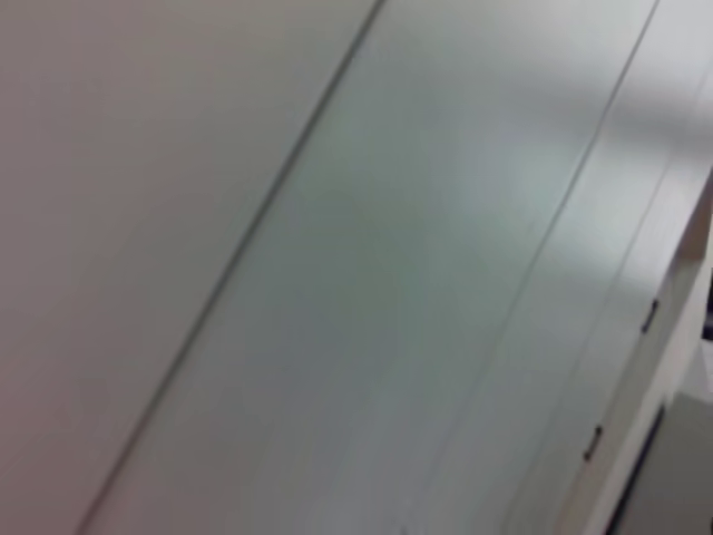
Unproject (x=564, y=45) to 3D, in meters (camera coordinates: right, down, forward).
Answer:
(0.163, -0.171, 0.518)

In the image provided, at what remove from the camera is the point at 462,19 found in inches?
15.65

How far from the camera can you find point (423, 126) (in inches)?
15.95

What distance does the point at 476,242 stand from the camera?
51.8 centimetres

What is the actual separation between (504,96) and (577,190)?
223mm

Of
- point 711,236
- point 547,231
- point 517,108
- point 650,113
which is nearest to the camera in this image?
point 517,108

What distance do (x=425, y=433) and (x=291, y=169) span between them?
29.9 centimetres

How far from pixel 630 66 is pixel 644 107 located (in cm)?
8.9

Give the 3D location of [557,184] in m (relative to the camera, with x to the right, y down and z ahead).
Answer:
(0.188, -0.078, 0.616)

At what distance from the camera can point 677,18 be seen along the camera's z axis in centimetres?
70.8

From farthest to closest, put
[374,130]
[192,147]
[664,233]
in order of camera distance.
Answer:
[664,233] → [374,130] → [192,147]

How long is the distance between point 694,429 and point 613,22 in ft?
3.66

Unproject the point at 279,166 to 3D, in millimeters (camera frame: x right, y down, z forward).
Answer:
(-33, -49, 320)

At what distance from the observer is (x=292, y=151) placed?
0.32 metres

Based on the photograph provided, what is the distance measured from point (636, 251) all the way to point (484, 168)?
50.3 centimetres

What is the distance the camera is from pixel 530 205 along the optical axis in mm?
583

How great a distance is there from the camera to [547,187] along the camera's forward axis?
59.9 cm

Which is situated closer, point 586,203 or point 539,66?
point 539,66

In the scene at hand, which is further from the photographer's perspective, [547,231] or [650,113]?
[650,113]

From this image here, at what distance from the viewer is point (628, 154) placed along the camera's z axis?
28.91 inches

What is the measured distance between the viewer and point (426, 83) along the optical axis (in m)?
0.39

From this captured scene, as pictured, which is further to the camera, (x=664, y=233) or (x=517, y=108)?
(x=664, y=233)

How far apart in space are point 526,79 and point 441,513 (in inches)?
15.50
